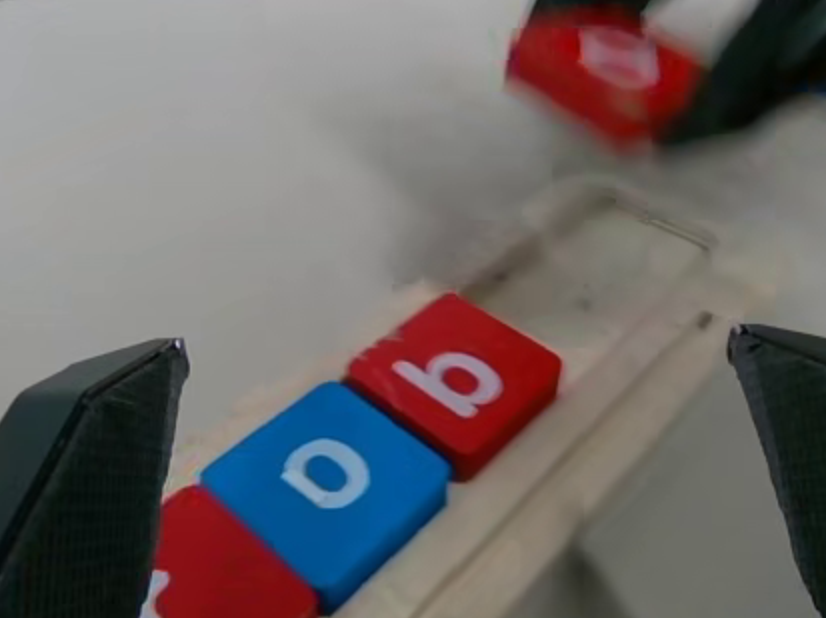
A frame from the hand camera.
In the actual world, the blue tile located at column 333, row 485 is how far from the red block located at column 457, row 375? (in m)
0.032
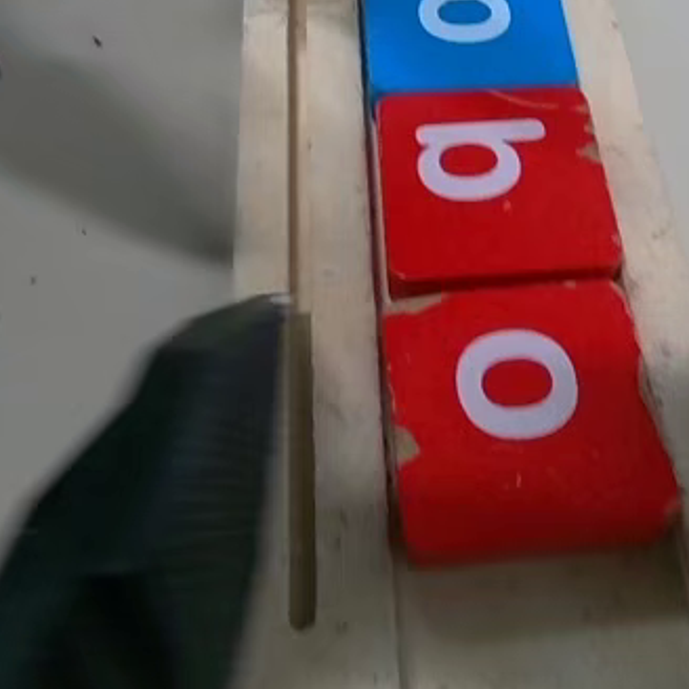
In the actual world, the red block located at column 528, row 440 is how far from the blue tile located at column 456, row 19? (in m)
0.067
